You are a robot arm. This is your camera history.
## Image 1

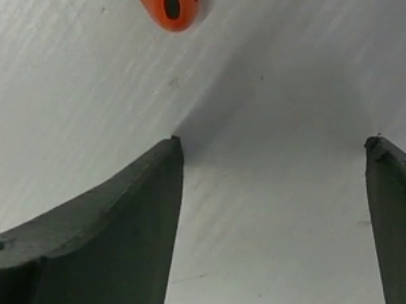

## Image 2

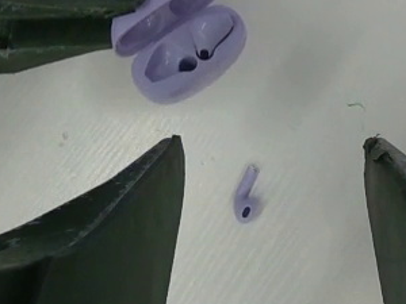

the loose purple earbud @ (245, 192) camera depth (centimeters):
31
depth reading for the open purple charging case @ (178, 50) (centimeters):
20
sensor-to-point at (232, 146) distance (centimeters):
32
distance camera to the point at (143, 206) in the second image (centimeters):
11
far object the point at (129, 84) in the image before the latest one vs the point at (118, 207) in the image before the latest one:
point at (129, 84) in the image before the latest one
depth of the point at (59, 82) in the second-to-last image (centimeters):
15
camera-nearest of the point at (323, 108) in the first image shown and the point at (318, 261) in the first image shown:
point at (323, 108) in the first image shown
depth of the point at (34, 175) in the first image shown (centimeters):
16
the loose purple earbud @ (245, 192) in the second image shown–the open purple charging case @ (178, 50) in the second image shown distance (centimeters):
13
